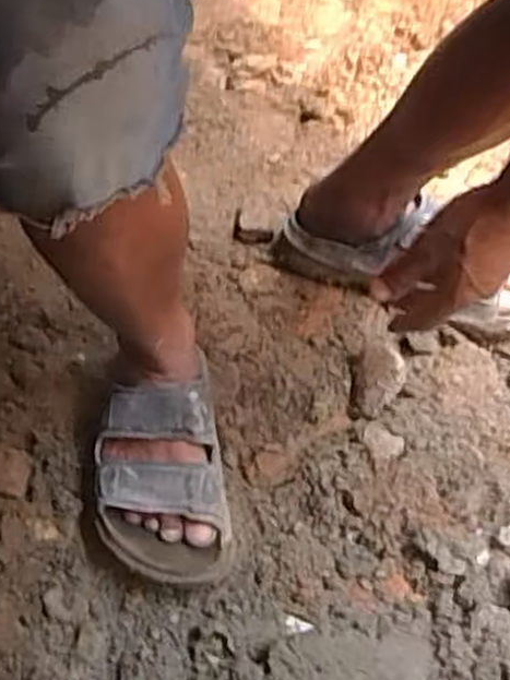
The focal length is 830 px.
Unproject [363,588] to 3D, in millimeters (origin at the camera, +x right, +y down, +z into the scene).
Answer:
(87, 203, 663)

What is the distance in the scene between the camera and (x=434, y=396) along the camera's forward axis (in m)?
0.769

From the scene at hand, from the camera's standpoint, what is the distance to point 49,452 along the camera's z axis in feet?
2.328

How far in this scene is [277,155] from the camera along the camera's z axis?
0.985m

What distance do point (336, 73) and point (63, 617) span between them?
721 mm

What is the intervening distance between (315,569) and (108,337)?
306 millimetres

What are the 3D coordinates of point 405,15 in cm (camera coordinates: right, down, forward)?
(18.5, -40.3, 110.5)

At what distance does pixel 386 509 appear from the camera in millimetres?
697

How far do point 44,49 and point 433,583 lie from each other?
1.671ft

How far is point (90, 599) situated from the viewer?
0.661 m

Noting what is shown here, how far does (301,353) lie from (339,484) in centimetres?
15.5

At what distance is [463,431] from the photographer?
2.448 ft

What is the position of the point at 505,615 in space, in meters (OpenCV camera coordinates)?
(0.194, 0.216, 0.648)

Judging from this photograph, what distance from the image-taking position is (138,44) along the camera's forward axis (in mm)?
356

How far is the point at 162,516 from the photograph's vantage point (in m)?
0.657

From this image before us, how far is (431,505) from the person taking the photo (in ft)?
2.289

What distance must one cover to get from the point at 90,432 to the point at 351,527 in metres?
0.245

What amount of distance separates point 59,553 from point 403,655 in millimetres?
288
